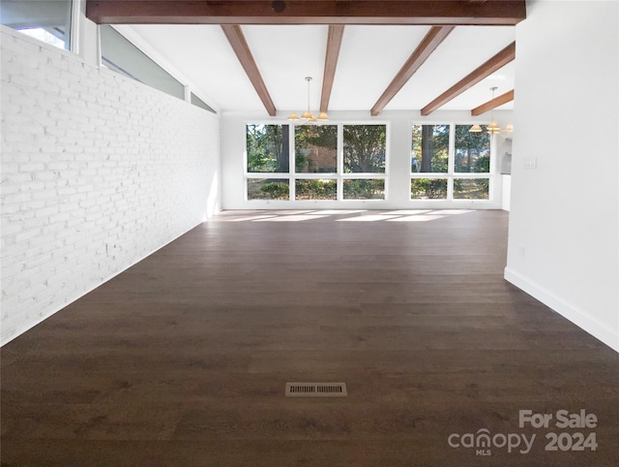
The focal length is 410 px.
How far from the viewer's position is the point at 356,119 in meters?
10.9

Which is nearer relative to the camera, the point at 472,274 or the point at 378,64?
the point at 472,274

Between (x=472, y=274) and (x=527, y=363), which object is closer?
(x=527, y=363)

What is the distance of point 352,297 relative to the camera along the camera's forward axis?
371 cm

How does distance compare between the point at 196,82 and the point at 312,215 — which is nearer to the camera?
the point at 196,82

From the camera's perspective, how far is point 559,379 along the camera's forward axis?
2.29m

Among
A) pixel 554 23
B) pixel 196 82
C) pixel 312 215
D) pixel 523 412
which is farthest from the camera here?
pixel 312 215

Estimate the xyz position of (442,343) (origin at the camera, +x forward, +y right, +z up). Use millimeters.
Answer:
(2754, 884, -730)

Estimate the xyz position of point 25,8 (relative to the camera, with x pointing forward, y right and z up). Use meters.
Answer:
(3.06, -2.10, 1.66)

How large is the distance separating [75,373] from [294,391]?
127 centimetres

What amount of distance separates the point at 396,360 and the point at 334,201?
29.5 ft

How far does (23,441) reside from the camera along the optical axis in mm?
1768

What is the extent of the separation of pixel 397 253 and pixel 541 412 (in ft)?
12.0

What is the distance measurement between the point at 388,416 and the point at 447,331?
119 cm

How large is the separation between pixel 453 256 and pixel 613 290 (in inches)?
106

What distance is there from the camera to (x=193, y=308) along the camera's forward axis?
11.3 ft

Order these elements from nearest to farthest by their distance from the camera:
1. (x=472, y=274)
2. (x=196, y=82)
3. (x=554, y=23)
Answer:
1. (x=554, y=23)
2. (x=472, y=274)
3. (x=196, y=82)

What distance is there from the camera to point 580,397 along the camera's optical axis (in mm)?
2100

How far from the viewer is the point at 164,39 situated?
17.7 ft

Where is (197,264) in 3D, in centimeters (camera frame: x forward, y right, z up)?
(498, -134, -38)

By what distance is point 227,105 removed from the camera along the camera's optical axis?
1009 centimetres

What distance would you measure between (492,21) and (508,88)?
4.92 meters

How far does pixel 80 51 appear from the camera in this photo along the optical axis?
383cm
